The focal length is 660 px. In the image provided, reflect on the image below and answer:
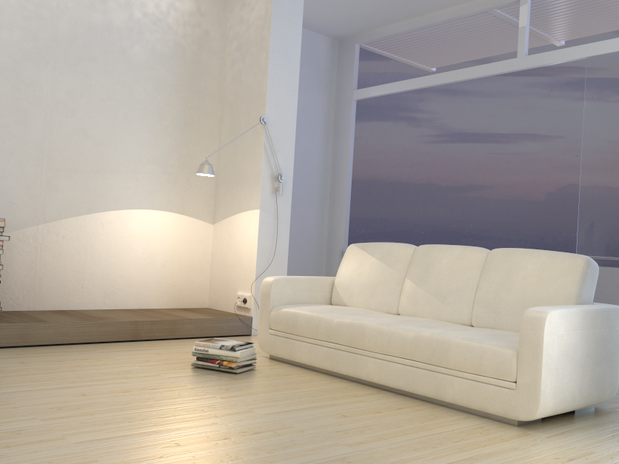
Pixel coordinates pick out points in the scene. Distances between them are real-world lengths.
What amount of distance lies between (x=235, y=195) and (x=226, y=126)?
0.68 meters

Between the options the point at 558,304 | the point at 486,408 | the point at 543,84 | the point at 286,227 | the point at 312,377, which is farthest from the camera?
the point at 543,84

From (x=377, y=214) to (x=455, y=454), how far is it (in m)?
9.33

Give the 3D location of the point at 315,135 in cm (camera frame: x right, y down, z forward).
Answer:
(8, -127, 859)

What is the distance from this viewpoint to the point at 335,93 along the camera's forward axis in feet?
28.9

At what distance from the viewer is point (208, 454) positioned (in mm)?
2419

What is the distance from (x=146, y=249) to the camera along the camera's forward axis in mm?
5718

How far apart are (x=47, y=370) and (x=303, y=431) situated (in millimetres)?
1705

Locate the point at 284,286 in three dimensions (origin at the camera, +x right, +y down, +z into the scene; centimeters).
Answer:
(-17, 39, 462)

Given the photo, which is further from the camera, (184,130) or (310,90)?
(310,90)

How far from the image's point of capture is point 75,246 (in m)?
5.30

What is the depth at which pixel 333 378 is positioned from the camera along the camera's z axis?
3.99 m

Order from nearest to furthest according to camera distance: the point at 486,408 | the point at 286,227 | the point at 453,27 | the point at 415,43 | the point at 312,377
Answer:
1. the point at 486,408
2. the point at 312,377
3. the point at 286,227
4. the point at 453,27
5. the point at 415,43

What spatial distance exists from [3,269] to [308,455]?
3.42 metres

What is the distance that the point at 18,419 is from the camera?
106 inches

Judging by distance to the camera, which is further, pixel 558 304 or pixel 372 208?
pixel 372 208

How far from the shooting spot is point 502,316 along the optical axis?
3794mm

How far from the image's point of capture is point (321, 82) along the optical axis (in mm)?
8637

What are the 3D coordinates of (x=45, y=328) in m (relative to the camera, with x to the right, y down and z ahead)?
(-1.80, 0.66, 4.46)

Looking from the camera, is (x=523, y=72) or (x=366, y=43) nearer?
(x=366, y=43)

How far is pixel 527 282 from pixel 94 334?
2.97m

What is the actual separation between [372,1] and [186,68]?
2.56 metres

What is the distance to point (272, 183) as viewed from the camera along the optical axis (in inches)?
226
